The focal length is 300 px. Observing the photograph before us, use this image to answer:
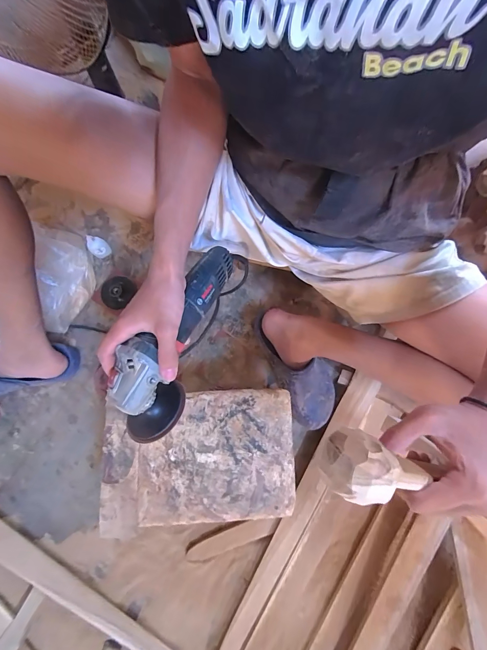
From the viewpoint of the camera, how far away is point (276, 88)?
9.71 inches

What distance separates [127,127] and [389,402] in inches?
27.24

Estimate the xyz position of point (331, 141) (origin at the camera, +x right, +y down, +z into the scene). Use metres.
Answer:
(0.083, -0.172, 0.284)

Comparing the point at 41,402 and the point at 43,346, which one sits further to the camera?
the point at 41,402

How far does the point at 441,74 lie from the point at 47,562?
93.1cm

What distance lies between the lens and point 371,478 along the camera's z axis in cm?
21.8

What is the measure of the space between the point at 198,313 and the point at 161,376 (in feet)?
0.347

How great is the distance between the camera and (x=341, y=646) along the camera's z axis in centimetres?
58.5

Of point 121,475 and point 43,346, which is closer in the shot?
point 121,475

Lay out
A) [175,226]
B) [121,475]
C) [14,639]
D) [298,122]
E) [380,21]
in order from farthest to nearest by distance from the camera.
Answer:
1. [14,639]
2. [121,475]
3. [175,226]
4. [298,122]
5. [380,21]

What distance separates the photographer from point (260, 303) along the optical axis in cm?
75.9

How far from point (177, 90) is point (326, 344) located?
441mm

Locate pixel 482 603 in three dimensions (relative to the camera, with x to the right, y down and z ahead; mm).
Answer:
(440, 512, 557)

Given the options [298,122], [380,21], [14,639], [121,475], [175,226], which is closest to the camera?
[380,21]

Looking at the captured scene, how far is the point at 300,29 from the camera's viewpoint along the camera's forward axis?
0.207m

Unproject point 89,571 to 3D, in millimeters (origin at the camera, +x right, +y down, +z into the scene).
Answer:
(-314, 503, 616)

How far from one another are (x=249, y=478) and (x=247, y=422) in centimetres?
9.1

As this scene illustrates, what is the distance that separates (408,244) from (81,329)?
0.714 metres

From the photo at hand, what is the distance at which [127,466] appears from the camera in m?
0.511

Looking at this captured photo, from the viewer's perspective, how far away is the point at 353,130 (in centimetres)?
26.4

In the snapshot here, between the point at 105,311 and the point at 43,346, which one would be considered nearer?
the point at 43,346

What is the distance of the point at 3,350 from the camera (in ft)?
1.961

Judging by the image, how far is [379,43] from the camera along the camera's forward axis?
19.4 cm
